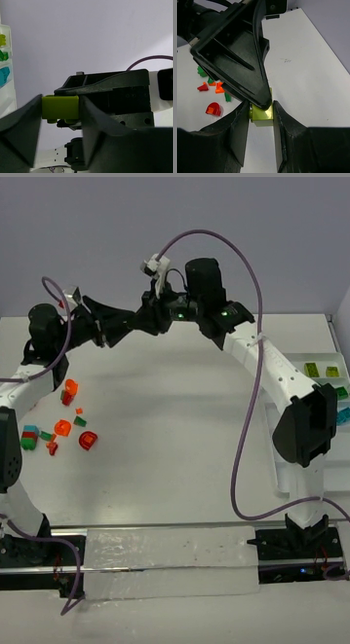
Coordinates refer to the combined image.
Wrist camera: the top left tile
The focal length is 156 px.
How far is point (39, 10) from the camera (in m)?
0.731
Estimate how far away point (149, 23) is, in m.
0.752
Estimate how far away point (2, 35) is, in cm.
66.0
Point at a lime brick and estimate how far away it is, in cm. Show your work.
Position in the image: (60, 107)
Edge pixels: (60, 96), (60, 118)
Apparent size = 118 − 96 = 22 px
Physical size ≈ 1.9 cm
Depth = focal length × physical size / apparent size = 156 × 1.9 / 22 = 13.5 cm
